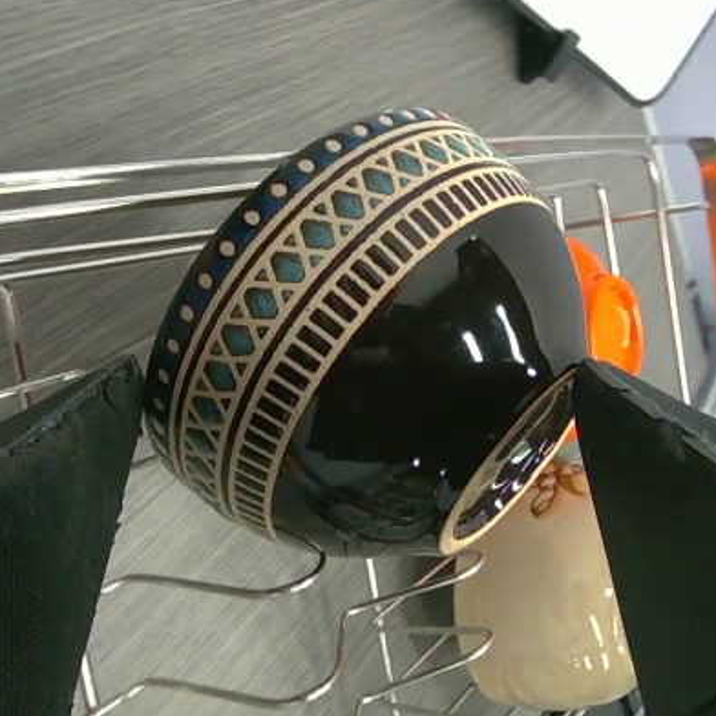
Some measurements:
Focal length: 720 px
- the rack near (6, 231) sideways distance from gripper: left: 10.4 cm
